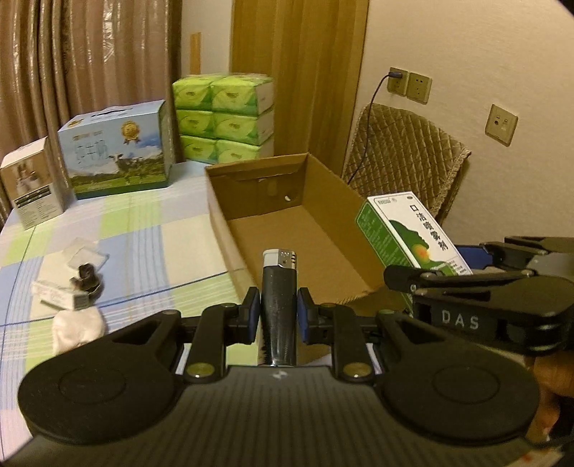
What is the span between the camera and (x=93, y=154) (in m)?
0.511

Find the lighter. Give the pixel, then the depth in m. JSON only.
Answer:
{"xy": [279, 287], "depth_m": 0.156}

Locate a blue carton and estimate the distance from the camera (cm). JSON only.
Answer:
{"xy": [118, 151], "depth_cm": 53.2}

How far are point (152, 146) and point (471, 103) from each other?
0.839 metres

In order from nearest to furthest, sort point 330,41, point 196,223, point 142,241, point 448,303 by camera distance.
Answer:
1. point 448,303
2. point 142,241
3. point 196,223
4. point 330,41

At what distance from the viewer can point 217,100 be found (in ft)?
1.967

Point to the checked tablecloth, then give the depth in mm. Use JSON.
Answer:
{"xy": [144, 230], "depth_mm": 502}

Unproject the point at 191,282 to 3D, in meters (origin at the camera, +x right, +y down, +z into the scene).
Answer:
(-0.144, 0.087, 0.417)

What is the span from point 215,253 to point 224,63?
1.847 feet

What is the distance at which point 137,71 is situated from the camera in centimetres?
110.6

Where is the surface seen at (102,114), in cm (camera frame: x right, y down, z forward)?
(-43.4, -27.9, 50.6)

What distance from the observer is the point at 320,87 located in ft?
2.694

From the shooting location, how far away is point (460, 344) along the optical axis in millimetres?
62

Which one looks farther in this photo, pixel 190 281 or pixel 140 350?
pixel 190 281

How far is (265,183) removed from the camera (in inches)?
20.56

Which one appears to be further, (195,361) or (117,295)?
(117,295)

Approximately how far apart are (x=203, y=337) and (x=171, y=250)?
0.430 m

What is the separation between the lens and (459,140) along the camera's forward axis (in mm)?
617

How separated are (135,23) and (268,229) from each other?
135.8cm

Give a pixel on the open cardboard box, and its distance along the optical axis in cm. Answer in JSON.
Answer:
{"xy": [251, 223], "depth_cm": 54.3}

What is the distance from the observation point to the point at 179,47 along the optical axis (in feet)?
3.687
